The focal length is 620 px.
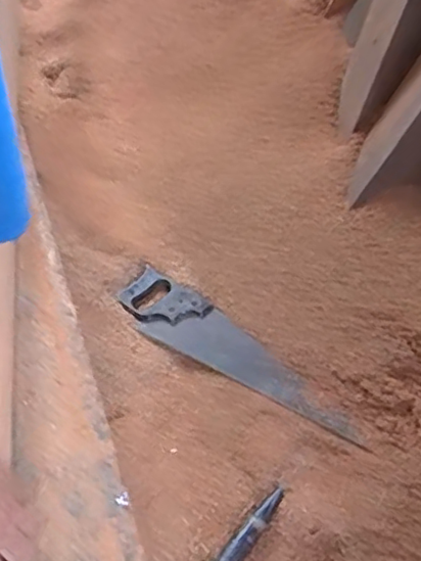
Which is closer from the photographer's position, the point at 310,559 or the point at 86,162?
the point at 310,559

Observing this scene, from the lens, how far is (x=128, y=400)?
35.46 inches

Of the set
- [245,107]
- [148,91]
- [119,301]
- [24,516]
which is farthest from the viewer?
[148,91]

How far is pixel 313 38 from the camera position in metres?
1.099

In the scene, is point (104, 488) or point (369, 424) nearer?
point (104, 488)

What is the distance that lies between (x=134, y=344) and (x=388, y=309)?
1.262 feet

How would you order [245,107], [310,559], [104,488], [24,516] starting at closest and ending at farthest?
[24,516], [104,488], [310,559], [245,107]

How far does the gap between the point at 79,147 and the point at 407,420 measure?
2.411ft

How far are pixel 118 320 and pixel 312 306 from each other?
0.302m

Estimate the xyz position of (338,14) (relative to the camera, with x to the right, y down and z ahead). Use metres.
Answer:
(0.217, -0.451, 1.074)

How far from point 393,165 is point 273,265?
0.763 feet

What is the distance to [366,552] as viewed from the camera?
810 millimetres

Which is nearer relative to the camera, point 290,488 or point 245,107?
point 290,488

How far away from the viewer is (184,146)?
1.137 m

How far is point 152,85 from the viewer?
1.261m

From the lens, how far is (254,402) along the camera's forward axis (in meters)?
0.922

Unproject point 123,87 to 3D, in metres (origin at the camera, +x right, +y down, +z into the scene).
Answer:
(-0.183, -0.403, 1.300)

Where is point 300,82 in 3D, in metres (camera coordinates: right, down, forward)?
(0.155, -0.341, 1.083)

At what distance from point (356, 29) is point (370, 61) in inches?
3.64

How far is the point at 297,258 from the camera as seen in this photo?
973mm

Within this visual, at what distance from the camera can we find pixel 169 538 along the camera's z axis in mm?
797

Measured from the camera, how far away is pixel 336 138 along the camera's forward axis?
1020 millimetres

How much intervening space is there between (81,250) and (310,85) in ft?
1.572
